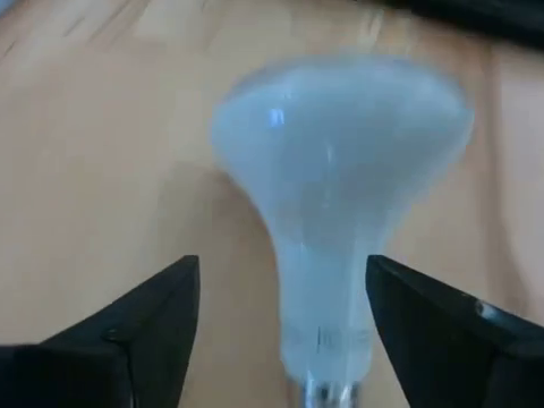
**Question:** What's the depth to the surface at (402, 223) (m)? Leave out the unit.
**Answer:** 0.177

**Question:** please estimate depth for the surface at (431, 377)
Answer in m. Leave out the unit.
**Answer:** 0.077

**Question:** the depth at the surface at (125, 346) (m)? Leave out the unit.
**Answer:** 0.056

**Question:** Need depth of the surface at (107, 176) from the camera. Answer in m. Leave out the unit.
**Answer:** 0.157

